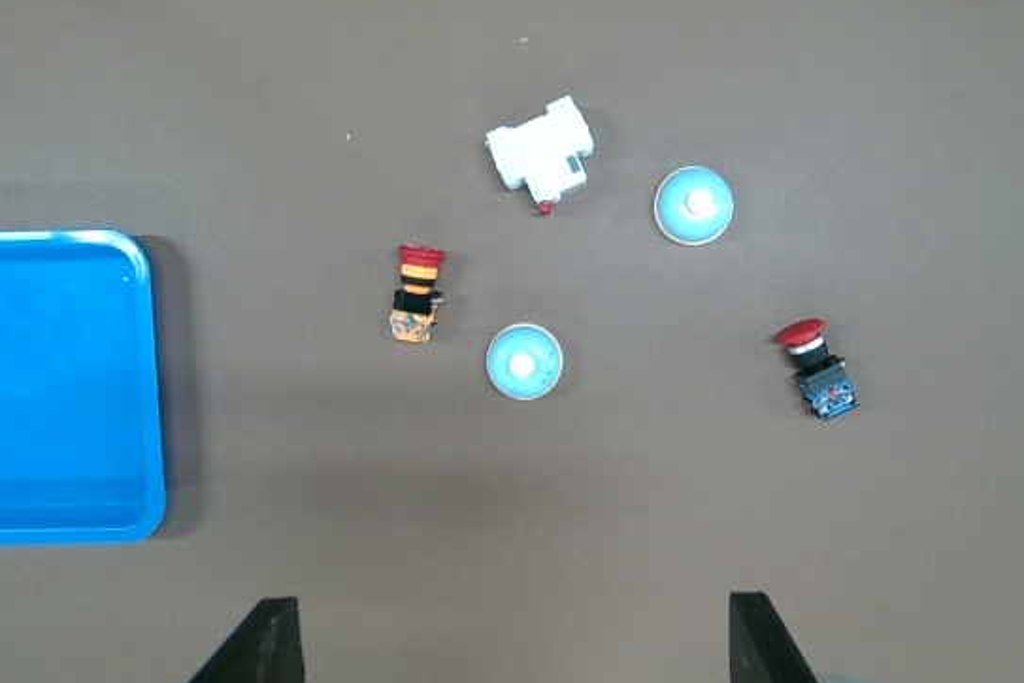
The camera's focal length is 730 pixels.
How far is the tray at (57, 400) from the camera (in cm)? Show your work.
Real size ≈ 26.3 cm
Opposite edges: (60, 233), (60, 542)
Size in pixels = 542 − 233 = 309 px
Depth = focal length × real size ÷ size in pixels = 730 × 26.3 ÷ 309 = 62.1 cm
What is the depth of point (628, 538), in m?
0.634
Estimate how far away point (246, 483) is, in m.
0.639
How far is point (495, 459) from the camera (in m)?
0.631
